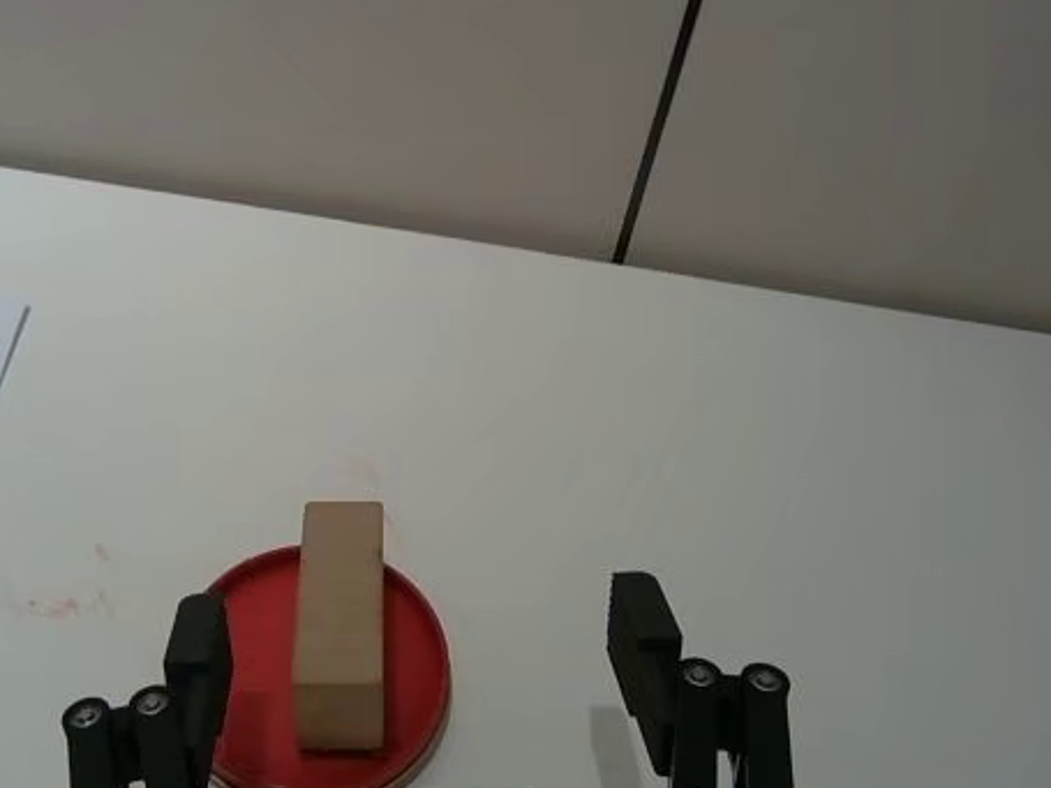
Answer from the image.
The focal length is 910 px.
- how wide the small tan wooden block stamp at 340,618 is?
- 0.7 inches
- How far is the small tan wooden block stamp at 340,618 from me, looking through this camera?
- 7.4 inches
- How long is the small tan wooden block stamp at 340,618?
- 2.0 inches
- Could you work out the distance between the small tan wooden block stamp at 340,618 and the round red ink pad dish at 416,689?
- 1.2 inches
